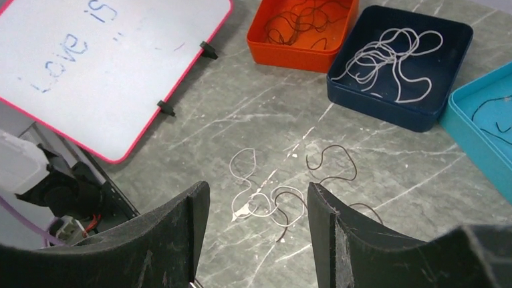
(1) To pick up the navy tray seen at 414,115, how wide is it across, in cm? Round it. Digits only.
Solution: 19
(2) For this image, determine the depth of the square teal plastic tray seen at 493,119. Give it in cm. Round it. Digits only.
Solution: 45
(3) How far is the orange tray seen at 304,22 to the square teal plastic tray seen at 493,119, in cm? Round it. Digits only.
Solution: 39
